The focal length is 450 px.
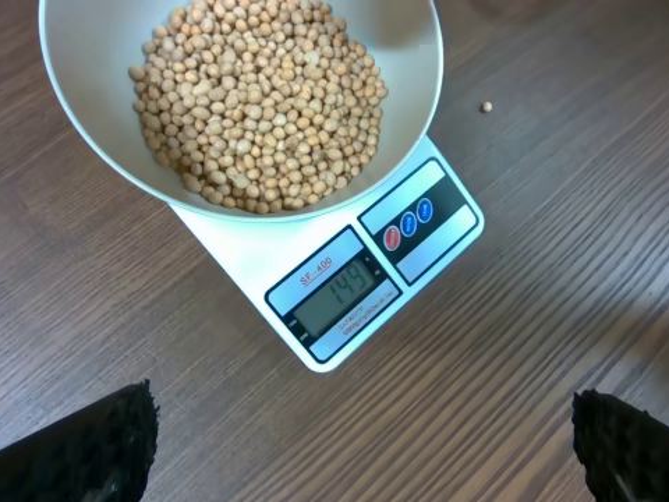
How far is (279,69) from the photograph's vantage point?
24.7 cm

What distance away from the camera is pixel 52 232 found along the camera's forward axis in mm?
273

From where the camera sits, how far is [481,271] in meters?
0.309

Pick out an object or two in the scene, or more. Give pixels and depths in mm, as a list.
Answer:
- bowl [82, 70]: 202 mm
- beans [264, 96]: 239 mm
- display [344, 296]: 275 mm
- scale [243, 258]: 263 mm

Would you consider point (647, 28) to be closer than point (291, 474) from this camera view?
No

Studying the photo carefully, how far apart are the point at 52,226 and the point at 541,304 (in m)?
0.316

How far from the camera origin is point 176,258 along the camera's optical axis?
0.921 feet

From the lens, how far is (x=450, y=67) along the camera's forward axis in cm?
32.4

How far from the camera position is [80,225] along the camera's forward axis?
0.905 feet

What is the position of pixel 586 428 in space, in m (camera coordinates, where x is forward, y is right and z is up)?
(0.095, 0.056, -0.039)

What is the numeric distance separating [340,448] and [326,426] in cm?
1.6

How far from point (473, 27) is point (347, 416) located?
0.960 feet

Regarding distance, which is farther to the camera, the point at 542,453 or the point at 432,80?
the point at 542,453

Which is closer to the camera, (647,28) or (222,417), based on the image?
(222,417)

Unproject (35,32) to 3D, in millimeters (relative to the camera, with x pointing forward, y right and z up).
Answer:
(286, -178, 130)

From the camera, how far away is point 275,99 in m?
0.239

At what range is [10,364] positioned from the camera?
26.2 centimetres

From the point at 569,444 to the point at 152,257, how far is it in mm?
304
